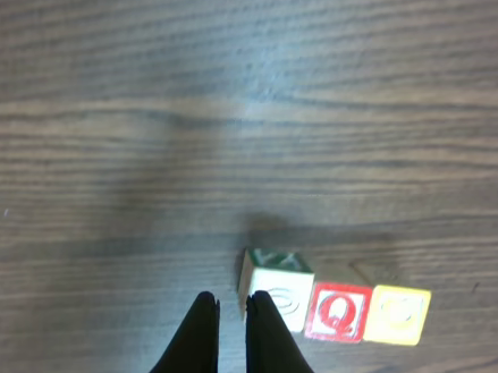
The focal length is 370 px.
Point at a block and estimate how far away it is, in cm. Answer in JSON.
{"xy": [399, 304], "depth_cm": 18.2}
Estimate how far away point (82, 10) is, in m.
0.18
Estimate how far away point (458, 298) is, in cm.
21.8
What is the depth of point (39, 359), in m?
0.21
